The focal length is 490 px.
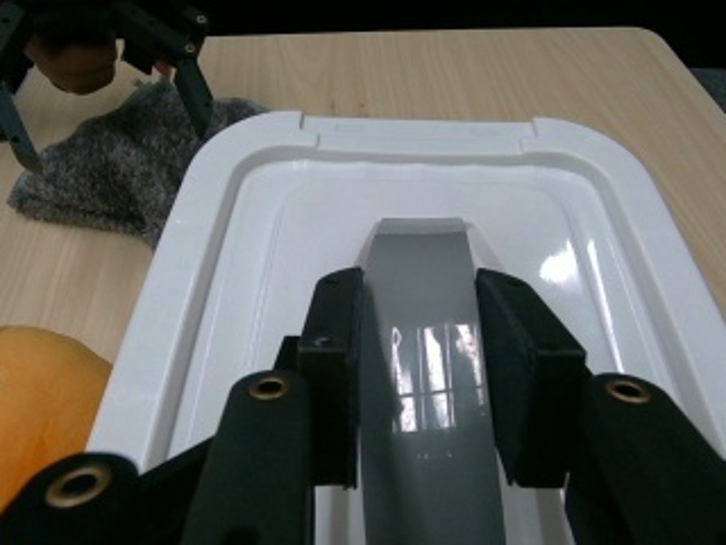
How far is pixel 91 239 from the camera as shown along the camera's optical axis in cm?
32.6

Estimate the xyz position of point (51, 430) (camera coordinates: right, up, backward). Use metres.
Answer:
(-0.105, -0.053, -0.166)

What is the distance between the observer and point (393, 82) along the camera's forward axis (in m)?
0.436

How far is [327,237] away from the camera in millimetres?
168

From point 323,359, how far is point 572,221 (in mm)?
137

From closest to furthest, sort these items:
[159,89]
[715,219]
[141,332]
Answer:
1. [141,332]
2. [715,219]
3. [159,89]

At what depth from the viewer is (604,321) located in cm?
15.1

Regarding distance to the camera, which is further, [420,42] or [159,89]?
[420,42]

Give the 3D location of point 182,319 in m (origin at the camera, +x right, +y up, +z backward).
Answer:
(-0.045, -0.012, -0.124)

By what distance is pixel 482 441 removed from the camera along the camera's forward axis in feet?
0.269

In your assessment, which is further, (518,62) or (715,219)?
(518,62)

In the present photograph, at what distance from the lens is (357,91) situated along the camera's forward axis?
427 millimetres

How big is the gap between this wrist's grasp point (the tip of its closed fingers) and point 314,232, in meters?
0.065

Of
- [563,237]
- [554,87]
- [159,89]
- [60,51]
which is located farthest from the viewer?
[554,87]

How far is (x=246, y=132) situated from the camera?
18.7 cm

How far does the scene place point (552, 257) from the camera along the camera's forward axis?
16.9 cm

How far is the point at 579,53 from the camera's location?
0.473 metres

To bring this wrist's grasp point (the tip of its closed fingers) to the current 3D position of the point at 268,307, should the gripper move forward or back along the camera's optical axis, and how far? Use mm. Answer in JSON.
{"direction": "forward", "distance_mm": 33}

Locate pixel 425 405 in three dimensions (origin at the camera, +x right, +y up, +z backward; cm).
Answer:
(1.1, -2.3, -8.5)

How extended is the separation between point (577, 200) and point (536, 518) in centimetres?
12.4

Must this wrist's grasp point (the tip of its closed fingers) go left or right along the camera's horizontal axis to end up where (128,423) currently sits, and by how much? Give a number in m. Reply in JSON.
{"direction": "left", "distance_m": 0.056}

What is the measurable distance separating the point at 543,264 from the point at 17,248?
0.324 m

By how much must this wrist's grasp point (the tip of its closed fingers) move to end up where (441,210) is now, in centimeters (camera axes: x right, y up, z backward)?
(1.8, 2.9, -6.5)

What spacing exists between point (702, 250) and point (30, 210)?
0.452 m

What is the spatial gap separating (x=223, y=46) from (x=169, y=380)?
436 mm

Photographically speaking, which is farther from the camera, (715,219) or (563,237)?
(715,219)

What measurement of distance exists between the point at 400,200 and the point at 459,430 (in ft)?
0.356
